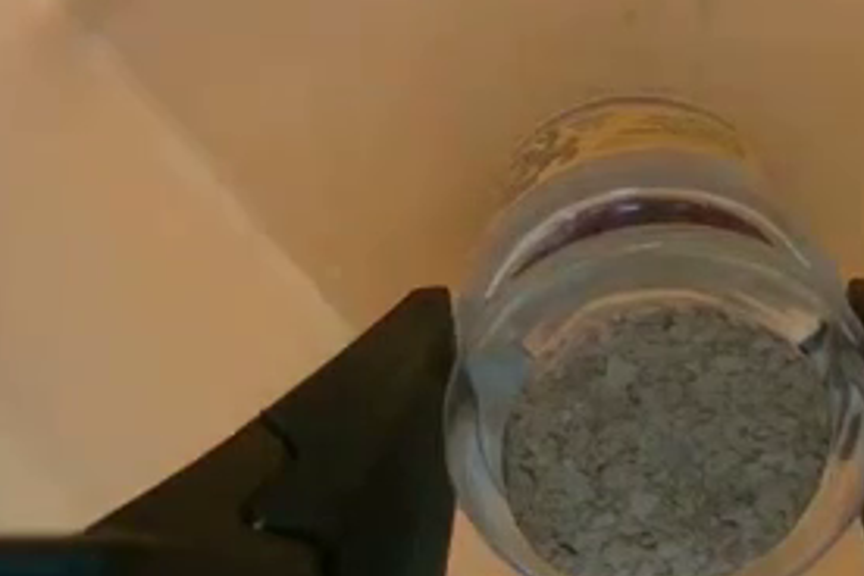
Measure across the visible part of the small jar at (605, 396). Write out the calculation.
Real span ≈ 3.7 cm
Edge pixels: (462, 501), (811, 247)
Apparent span = √((811 - 462)² + (501 - 247)²) = 432 px
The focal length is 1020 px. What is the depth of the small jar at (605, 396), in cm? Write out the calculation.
Depth = focal length × real span / apparent span = 1020 × 3.7 / 432 = 8.7 cm
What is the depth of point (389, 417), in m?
0.074
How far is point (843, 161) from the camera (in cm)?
14.0
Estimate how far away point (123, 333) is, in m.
0.142
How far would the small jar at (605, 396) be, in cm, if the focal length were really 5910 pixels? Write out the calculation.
Depth = focal length × real span / apparent span = 5910 × 3.7 / 432 = 50.6 cm
